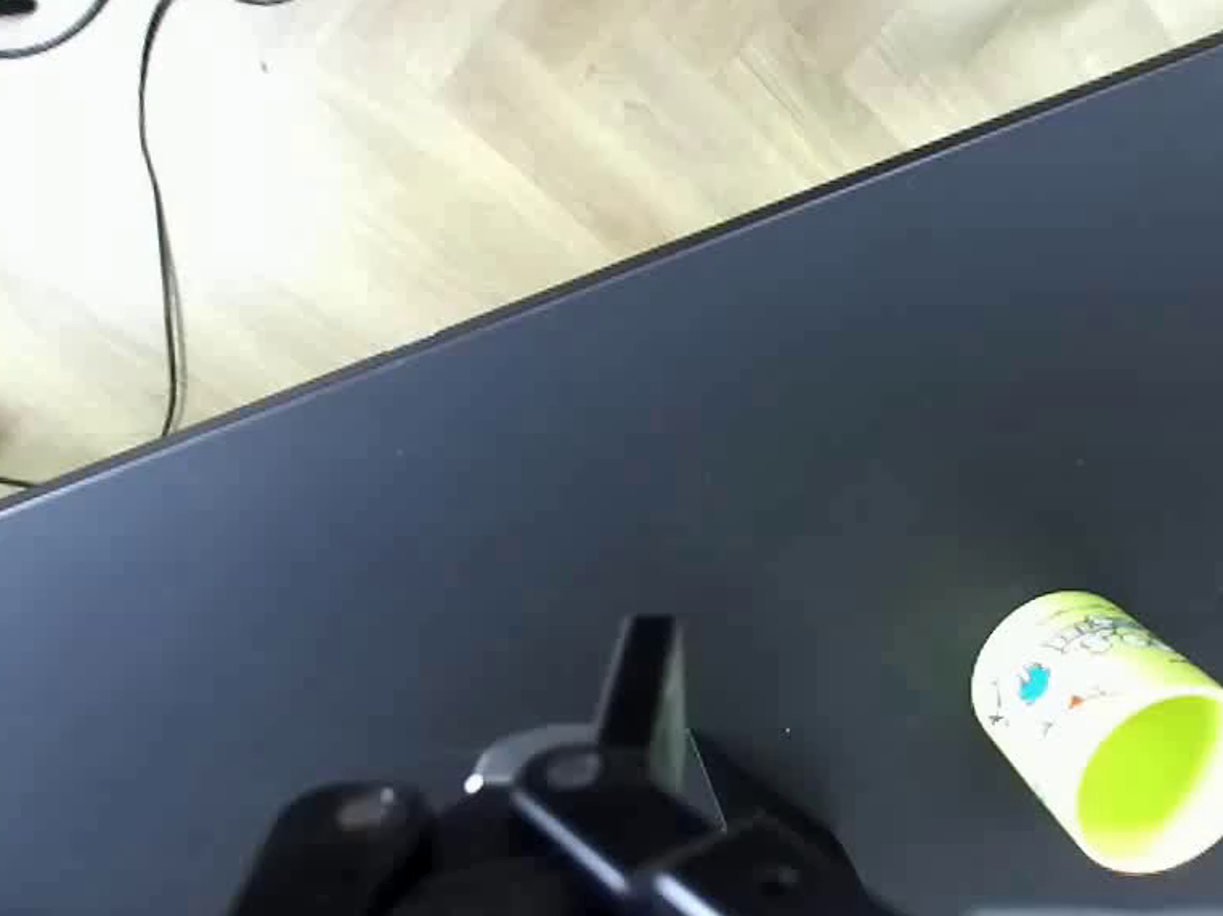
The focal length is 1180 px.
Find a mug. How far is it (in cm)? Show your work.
Pixel: (1061, 693)
Opposite edges: (1045, 805), (1179, 652)
Size in pixels = √((1179 − 1045)² + (805 − 652)²) = 203 px
Actual size ≈ 8.3 cm
Distance from the camera = focal length × actual size / size in pixels = 1180 × 8.3 / 203 = 48.2 cm
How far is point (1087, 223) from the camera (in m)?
0.481
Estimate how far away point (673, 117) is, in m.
1.182
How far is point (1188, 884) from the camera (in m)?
0.632
